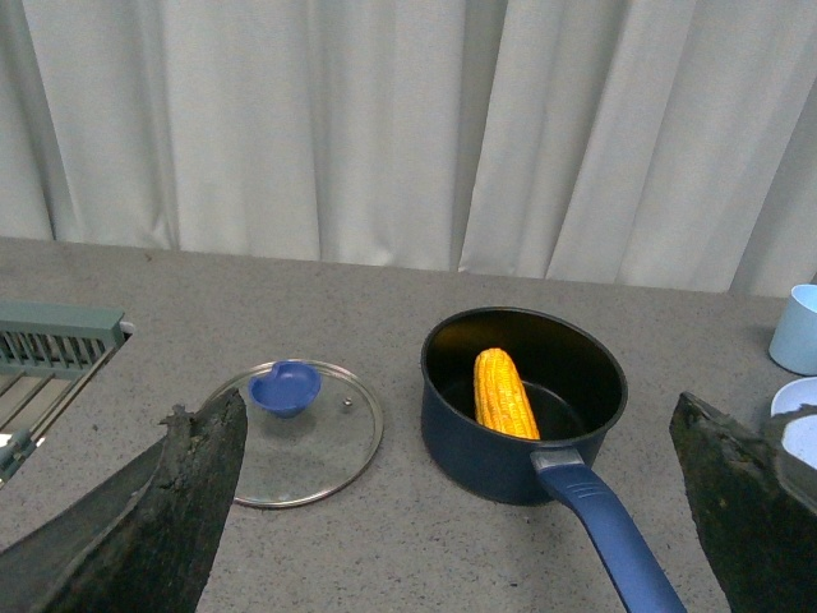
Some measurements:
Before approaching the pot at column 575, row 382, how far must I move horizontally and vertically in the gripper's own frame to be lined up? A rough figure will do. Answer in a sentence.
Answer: You'd move 15 cm right and 23 cm down.
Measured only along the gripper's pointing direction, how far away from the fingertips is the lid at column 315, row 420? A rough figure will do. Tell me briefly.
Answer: Looks like 28 cm.
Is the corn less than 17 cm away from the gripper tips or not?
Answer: nope
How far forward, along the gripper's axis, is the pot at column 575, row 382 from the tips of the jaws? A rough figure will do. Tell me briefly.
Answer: 31 cm along the approach axis.
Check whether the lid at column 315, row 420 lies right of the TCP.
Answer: nope
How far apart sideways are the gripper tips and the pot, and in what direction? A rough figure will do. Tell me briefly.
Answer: Something like 15 cm right.
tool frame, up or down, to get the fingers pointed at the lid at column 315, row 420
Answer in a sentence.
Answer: Move the gripper down.
